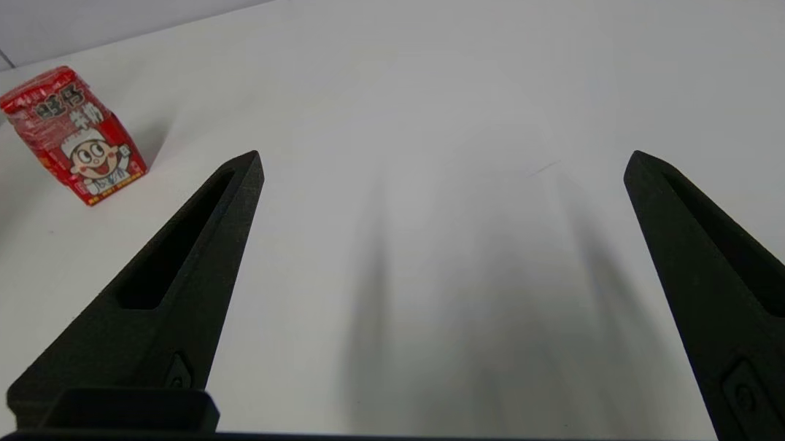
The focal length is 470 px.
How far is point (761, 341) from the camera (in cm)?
7.8
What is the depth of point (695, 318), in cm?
9.7
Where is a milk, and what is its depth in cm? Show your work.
Position in the image: (72, 133)
Edges: (40, 161), (106, 108)
Span in pixels = sqrt((106 - 40)^2 + (161 - 108)^2) = 85 px
Real span: about 5.1 cm
Depth = focal length * real span / span in pixels = 470 * 5.1 / 85 = 28.2 cm
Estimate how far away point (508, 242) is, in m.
0.230
